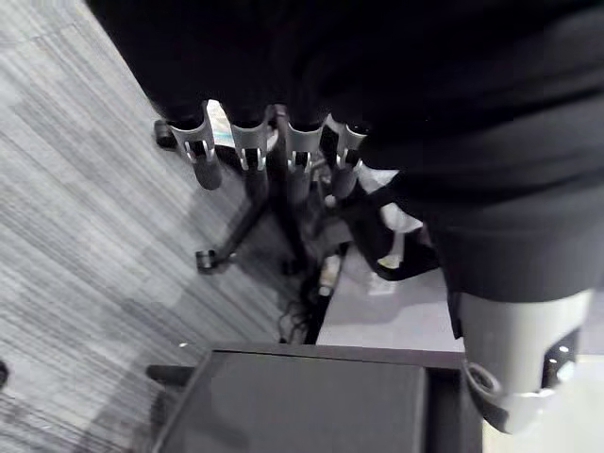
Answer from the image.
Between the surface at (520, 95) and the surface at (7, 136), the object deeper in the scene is the surface at (7, 136).
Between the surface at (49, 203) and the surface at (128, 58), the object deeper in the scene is the surface at (49, 203).
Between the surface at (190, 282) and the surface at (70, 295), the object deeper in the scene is the surface at (190, 282).
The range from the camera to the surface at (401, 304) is 87.9 centimeters.
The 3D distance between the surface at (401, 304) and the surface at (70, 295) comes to 82.2 centimeters.
